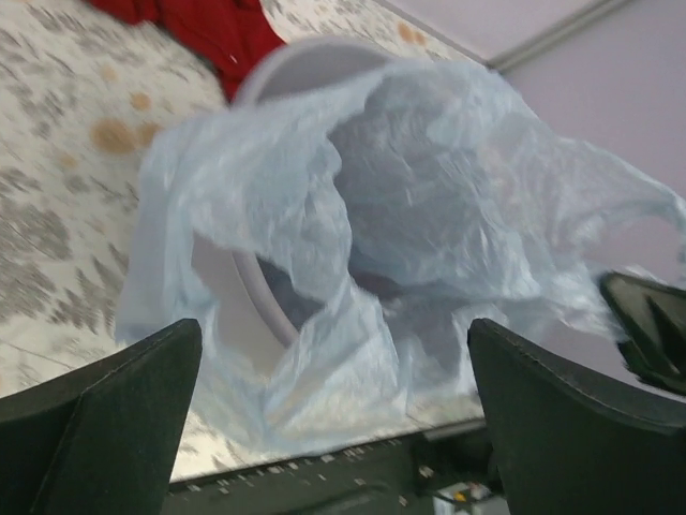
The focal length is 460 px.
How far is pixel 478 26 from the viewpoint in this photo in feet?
2.999

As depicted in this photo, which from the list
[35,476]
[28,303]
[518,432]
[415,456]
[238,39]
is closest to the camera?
[35,476]

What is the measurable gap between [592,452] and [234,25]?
23.34 inches

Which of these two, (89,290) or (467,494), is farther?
(467,494)

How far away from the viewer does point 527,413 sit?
0.102 meters

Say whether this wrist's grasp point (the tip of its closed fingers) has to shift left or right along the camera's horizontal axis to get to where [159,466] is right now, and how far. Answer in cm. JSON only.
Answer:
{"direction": "left", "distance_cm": 4.4}

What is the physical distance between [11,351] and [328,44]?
347 millimetres

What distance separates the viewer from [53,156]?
0.423 m

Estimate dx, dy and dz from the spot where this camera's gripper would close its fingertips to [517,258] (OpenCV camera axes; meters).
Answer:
(0.120, -0.020, 0.162)

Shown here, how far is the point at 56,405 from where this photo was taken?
75 mm

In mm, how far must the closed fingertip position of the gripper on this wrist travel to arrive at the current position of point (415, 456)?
549

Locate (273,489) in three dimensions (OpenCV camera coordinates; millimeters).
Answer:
(-75, 251, 493)

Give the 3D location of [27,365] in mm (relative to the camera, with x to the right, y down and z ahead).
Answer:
(-262, 89, 378)

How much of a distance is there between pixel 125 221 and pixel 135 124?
0.106m

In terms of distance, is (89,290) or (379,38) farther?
(379,38)

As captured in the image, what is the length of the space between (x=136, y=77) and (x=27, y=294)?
0.249m

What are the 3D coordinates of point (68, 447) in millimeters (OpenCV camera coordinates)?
(-46, 32, 76)

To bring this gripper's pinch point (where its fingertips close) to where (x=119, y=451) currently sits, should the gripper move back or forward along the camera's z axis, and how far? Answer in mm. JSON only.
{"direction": "back", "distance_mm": 56}

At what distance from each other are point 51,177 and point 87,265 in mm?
86

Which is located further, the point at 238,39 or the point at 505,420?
the point at 238,39

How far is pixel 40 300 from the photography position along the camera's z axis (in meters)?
0.393

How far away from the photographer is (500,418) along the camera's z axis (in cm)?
12.0

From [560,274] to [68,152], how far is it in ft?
1.439

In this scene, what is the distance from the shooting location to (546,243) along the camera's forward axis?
1.063 ft

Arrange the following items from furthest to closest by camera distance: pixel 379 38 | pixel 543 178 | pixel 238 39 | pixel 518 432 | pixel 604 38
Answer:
pixel 604 38 → pixel 379 38 → pixel 238 39 → pixel 543 178 → pixel 518 432

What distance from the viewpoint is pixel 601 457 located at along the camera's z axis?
7.3 cm

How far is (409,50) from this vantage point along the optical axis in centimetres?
82.7
